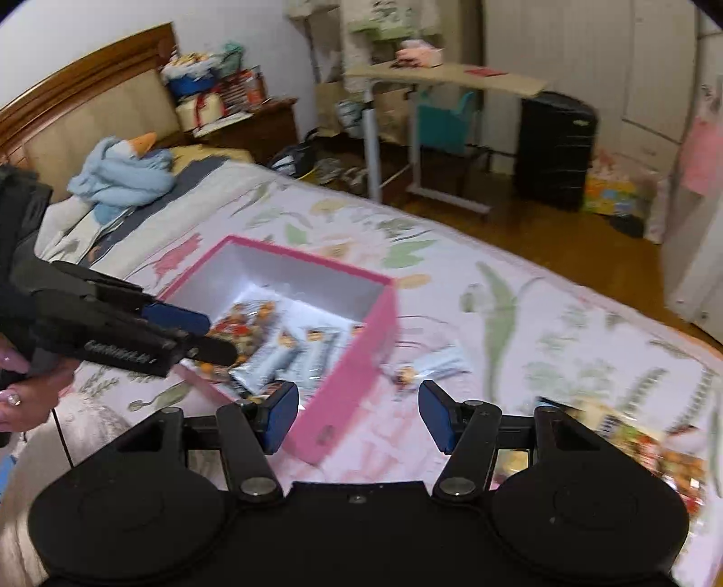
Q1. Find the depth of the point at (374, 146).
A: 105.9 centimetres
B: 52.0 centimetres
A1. A

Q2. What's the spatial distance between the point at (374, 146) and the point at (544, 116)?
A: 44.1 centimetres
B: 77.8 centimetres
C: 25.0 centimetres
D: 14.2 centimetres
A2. B

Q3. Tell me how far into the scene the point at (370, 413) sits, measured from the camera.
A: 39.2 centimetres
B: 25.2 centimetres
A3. A

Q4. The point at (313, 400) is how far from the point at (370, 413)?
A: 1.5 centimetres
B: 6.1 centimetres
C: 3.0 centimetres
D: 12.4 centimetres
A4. D

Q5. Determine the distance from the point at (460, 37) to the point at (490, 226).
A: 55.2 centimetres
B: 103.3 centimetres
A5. B

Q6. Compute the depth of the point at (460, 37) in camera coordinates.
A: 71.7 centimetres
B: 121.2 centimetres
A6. B

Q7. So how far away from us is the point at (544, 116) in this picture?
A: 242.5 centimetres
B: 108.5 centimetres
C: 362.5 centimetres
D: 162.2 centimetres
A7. B

